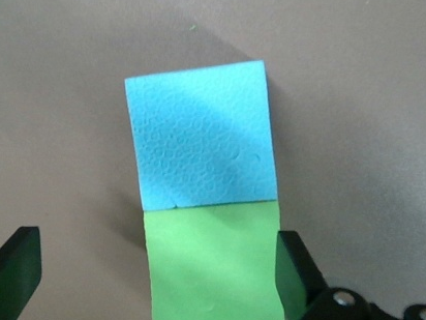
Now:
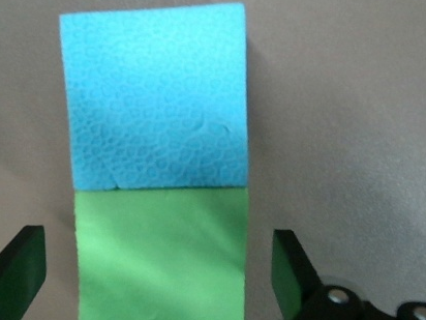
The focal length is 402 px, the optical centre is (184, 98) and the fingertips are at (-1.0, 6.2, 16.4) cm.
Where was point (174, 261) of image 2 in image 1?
[224, 262]
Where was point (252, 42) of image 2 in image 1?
[273, 80]
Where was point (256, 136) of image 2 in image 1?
[283, 156]
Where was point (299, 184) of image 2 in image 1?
[322, 195]
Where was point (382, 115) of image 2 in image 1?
[388, 131]
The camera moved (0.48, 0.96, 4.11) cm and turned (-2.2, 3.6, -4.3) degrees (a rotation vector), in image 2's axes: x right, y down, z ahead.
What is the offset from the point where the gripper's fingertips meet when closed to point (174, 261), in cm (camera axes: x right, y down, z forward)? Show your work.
In image 1: (224, 262)
Lens distortion: small
With the camera's turn undone = (224, 262) rotated by (2.2, -3.6, 4.3) degrees = (187, 245)
Parallax in y = 245 - 261 = -16 px
Pixels from centre = 245 - 98 = 147 px
Depth = (focal length * move down - pixels from centre * move ahead) / parallax = (402 * 0.96 - 147 * 4.11) / (-16) = (385.92 - 604.17) / (-16) = -218.25 / (-16) = 13.6 cm
Right of the camera = (x - centre x) * depth / focal length = (174 - 184) * 13.6 / 402 = -0.3 cm
Down from the camera = (y - centre y) * depth / focal length = (261 - 98) * 13.6 / 402 = 5.5 cm
From the fingertips = (right, down, depth) - fingertips = (-0.3, 5.5, 13.6) - (-1.0, 6.2, 16.4) = (0.7, -0.7, -2.8) cm
Is that point where the fingertips would close? maybe
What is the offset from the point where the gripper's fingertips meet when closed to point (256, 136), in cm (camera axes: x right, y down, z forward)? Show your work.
In image 1: (283, 156)
Lens distortion: small
With the camera's turn undone = (283, 156) rotated by (2.2, -3.6, 4.3) degrees = (252, 146)
Parallax in y = 146 - 136 = 10 px
Pixels from centre = 146 - 98 = 48 px
Depth = (focal length * move down - pixels from centre * move ahead) / parallax = (402 * 0.96 - 48 * 4.11) / 10 = (385.92 - 197.28) / 10 = 188.64 / 10 = 18.9 cm
Right of the camera = (x - centre x) * depth / focal length = (256 - 184) * 18.9 / 402 = 3.4 cm
Down from the camera = (y - centre y) * depth / focal length = (136 - 98) * 18.9 / 402 = 1.8 cm
From the fingertips = (right, down, depth) - fingertips = (3.4, 1.8, 18.9) - (-1.0, 6.2, 16.4) = (4.4, -4.4, 2.5) cm
Is that point where the fingertips would close? no
